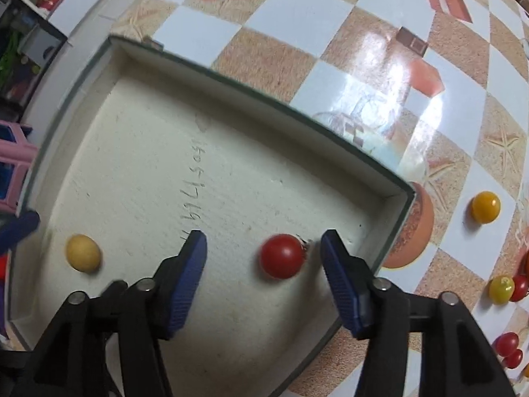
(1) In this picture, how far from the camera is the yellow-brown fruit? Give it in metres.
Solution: 0.119 m.
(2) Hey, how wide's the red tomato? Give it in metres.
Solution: 0.023 m.
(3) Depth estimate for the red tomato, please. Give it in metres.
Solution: 0.112 m.
